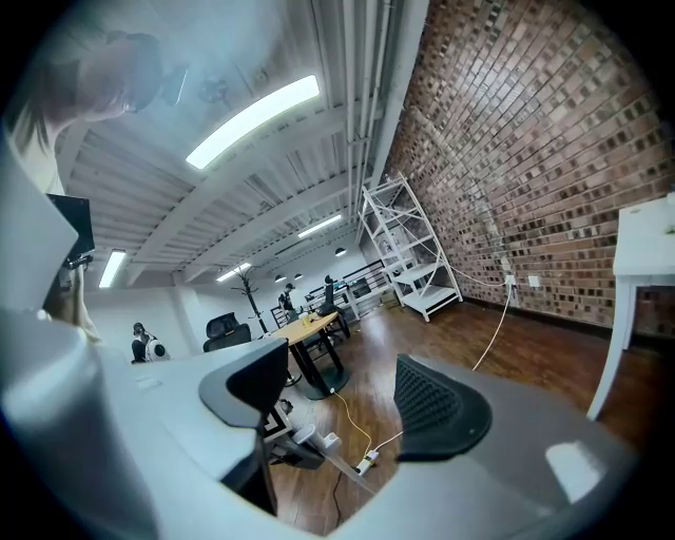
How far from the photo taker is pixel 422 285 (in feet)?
9.591

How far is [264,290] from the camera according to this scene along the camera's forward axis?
4.385 meters

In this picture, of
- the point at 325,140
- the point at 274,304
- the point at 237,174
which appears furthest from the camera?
the point at 274,304

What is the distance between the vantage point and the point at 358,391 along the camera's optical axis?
48.53 inches

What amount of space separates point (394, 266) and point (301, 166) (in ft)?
7.867

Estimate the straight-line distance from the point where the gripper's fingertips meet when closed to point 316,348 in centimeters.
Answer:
298.8

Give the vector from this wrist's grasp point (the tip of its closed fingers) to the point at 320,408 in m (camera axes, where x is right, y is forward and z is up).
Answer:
(-0.164, 1.070, -1.294)

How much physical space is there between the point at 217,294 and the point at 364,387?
469.2 cm

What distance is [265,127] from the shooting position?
1.422 m

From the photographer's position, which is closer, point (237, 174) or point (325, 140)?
point (237, 174)

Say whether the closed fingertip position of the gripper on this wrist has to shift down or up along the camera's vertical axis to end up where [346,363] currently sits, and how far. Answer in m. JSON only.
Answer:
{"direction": "down", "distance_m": 1.209}

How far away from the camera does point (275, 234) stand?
14.052 ft

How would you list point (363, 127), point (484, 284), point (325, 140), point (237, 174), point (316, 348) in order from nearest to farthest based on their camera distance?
1. point (484, 284)
2. point (363, 127)
3. point (237, 174)
4. point (325, 140)
5. point (316, 348)

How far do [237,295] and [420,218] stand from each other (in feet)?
16.804

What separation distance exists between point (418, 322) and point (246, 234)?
3.688 m

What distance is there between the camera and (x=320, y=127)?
65.19 inches

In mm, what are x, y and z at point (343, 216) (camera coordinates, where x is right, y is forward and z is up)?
(133, 4339, 1322)

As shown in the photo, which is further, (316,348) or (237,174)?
(316,348)

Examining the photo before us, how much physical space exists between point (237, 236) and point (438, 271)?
157.78 inches

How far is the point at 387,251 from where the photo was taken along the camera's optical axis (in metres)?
2.848

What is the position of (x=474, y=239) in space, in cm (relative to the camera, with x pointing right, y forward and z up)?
(133.0, 127.9, 23.7)

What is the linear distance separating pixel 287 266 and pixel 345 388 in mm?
3634

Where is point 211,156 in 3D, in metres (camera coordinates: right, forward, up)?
(-1.051, 0.958, 0.890)

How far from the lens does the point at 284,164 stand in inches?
85.60

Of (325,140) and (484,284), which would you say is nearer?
(484,284)

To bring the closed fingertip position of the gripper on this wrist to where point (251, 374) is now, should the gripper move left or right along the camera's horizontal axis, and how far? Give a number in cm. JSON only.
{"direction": "left", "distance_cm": 3.1}

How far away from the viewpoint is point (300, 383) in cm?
172.0
